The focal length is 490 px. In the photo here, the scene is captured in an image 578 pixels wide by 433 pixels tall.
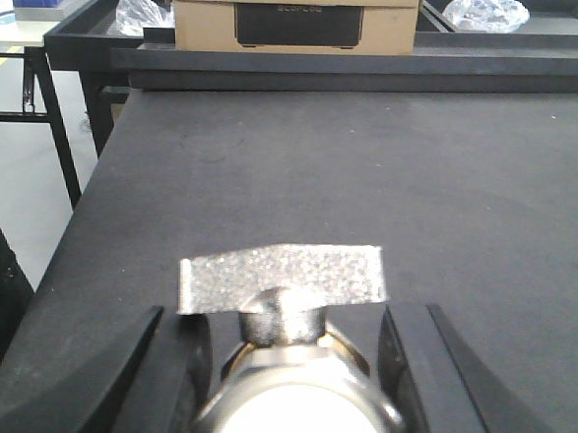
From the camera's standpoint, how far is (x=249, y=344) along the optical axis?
0.316 ft

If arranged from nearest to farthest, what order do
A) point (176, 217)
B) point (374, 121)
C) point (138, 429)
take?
point (138, 429)
point (176, 217)
point (374, 121)

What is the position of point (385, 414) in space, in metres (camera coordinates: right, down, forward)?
(0.016, 0.034, 0.085)

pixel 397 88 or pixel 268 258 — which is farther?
pixel 397 88

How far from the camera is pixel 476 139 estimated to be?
32.57 inches

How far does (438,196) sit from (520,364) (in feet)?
0.938

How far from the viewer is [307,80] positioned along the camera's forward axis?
3.209ft

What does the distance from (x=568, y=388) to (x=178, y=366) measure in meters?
0.451

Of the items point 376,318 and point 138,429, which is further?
point 376,318

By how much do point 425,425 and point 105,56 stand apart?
4.565 feet

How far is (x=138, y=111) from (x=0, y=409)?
636 mm

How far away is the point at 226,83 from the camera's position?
98.0cm

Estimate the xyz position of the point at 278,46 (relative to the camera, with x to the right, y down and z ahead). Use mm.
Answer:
(-22, -338, 957)

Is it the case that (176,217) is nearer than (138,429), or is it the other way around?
(138,429)

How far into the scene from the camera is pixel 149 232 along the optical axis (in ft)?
2.020

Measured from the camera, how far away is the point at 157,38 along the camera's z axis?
1098mm

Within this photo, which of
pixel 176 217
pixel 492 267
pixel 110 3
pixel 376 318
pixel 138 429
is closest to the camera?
pixel 138 429

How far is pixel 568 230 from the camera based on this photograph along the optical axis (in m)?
0.623

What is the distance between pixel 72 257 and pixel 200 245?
0.149 m

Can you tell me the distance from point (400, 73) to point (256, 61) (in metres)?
0.289

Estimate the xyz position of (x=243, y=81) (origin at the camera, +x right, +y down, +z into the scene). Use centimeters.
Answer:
(-9.2, -27.5, 97.9)

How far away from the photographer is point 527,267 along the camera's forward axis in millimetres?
568

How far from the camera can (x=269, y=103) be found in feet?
3.029
